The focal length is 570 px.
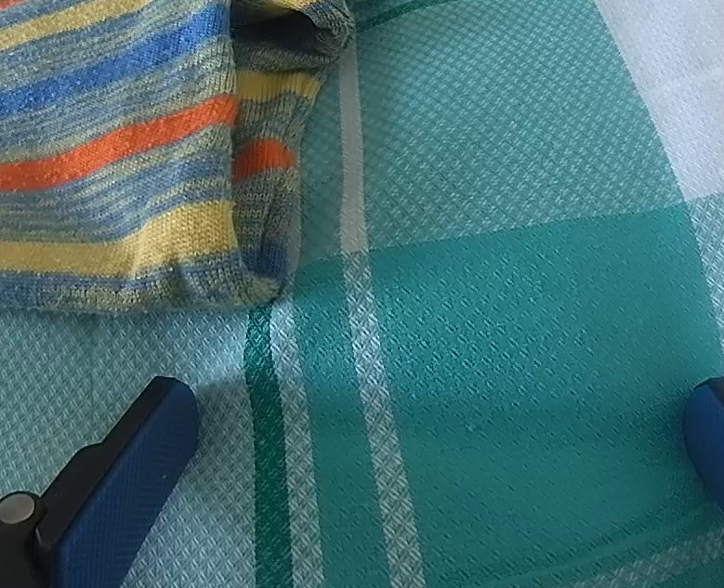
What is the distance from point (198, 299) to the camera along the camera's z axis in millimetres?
106

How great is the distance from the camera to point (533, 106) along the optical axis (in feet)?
0.401

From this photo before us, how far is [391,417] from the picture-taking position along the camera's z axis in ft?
0.309

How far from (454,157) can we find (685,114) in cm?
5.9

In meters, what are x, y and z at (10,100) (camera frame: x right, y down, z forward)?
(-0.099, -0.048, 0.130)

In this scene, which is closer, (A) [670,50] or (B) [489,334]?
(B) [489,334]

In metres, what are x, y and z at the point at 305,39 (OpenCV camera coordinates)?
(-0.016, -0.065, 0.138)

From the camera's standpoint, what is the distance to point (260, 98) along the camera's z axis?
127 millimetres

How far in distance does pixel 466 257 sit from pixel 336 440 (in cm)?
4.1

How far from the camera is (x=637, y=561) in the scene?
0.256ft

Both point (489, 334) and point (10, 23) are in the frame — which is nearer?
point (489, 334)

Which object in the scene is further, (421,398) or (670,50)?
(670,50)

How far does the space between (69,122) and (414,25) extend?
0.094m

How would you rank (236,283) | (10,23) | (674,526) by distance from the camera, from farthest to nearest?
(10,23) → (236,283) → (674,526)

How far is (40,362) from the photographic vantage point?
0.107 m

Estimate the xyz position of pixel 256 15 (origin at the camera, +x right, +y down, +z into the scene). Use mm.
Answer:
(-30, -72, 136)

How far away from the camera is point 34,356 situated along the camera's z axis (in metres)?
0.108

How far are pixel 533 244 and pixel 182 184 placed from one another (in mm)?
70

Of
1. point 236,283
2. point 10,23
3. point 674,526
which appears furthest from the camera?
point 10,23

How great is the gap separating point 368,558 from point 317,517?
11 mm

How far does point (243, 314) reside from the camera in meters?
0.107

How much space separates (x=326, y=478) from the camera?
92 mm

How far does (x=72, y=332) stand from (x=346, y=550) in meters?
0.070
